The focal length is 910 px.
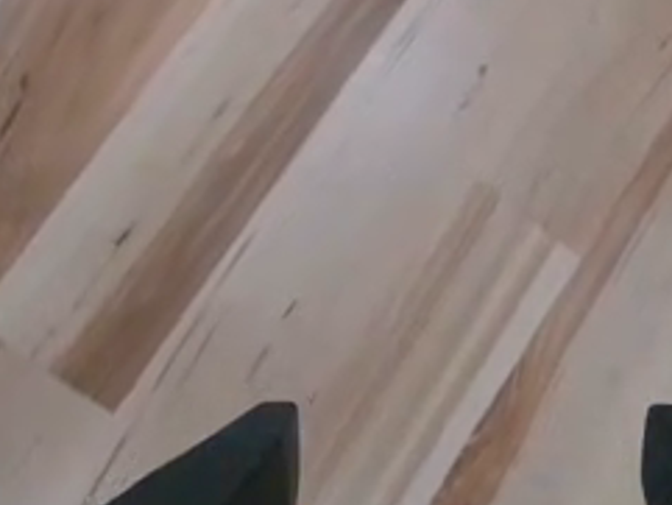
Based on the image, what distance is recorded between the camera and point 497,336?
266 millimetres

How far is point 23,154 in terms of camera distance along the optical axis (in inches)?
9.91

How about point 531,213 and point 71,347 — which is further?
point 531,213

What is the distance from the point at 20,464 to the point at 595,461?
0.539 feet

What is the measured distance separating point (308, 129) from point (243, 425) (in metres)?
0.174

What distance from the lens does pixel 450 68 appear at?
27.1 centimetres

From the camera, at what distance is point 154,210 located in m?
0.255

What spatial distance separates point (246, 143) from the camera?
10.25 inches

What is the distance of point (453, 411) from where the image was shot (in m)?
0.262

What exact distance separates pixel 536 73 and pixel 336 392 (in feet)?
0.373

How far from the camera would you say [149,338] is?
0.252 meters

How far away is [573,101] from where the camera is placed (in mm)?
276

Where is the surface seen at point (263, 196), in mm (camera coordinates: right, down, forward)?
(-20, -16, 260)

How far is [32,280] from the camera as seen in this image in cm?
24.9

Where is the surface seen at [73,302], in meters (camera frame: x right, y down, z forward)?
(-0.070, 0.014, 0.250)

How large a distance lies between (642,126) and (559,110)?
0.028m

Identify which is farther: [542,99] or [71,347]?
[542,99]

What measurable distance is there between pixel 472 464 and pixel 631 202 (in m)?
0.095

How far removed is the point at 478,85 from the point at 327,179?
0.055m

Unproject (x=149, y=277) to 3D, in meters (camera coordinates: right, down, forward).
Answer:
(-0.051, 0.007, 0.254)
